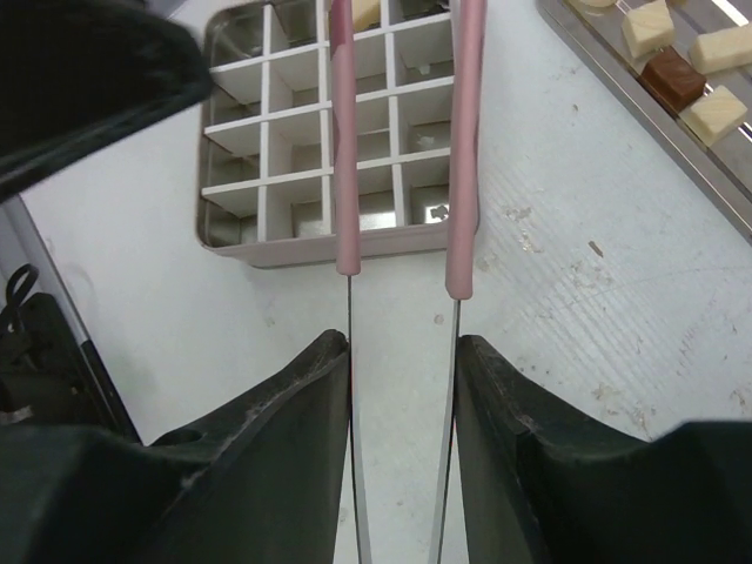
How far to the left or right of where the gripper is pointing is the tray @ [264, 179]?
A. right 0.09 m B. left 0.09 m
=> B
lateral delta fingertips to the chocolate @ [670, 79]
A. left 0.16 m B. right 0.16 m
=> B
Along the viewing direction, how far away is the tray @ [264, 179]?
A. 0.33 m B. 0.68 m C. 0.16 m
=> A
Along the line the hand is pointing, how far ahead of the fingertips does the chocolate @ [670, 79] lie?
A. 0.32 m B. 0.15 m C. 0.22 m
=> C
